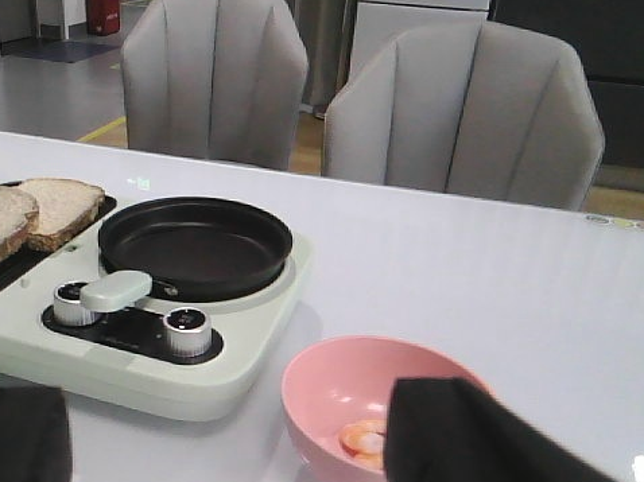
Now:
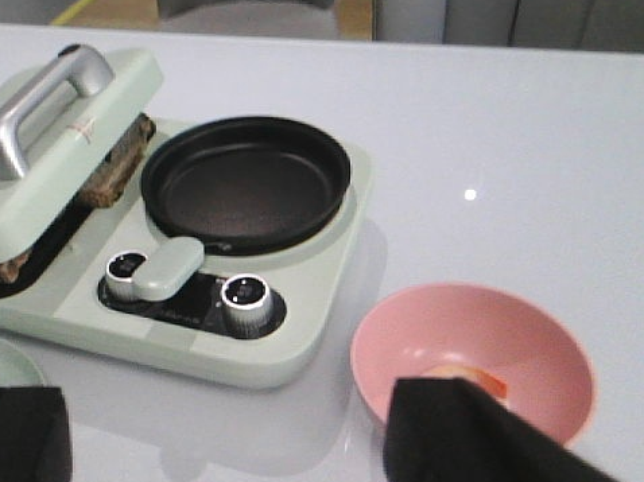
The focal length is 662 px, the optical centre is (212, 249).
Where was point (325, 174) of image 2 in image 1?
[268, 249]
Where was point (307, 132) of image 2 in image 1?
[255, 214]
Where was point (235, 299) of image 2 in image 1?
[175, 325]
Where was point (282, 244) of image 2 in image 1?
[223, 296]
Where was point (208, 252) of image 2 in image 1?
[155, 289]
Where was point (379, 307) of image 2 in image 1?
[310, 349]
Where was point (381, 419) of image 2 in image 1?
[306, 436]
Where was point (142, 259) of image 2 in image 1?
[90, 287]
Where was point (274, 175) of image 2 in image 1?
[222, 247]
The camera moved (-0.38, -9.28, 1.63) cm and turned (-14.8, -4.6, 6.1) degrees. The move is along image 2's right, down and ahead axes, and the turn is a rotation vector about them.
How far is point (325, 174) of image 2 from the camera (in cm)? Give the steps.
In image 1: (268, 249)
Lens distortion: small
Without the rotation = (268, 249) rotated by (14.8, 4.6, -6.1) degrees = (315, 64)
Disparity in y = 64 − 174 = -110 px
Pixels from centre = 64 − 249 = -185 px
Depth = (focal length × move down − pixels from centre × move ahead) ÷ disparity = (662 × (-9.28) − (-185) × 1.63) ÷ (-110) = (-6143.36 − (-301.55)) ÷ (-110) = -5841.81 ÷ (-110) = 53.1 cm
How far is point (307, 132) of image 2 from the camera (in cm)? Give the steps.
In image 1: (255, 214)
Lens distortion: small
Without the rotation = (255, 214) rotated by (14.8, 4.6, -6.1) degrees = (299, 28)
Disparity in y = 28 − 132 = -104 px
Pixels from centre = 28 − 249 = -221 px
Depth = (focal length × move down − pixels from centre × move ahead) ÷ disparity = (662 × (-9.28) − (-221) × 1.63) ÷ (-104) = (-6143.36 − (-360.23)) ÷ (-104) = -5783.13 ÷ (-104) = 55.6 cm
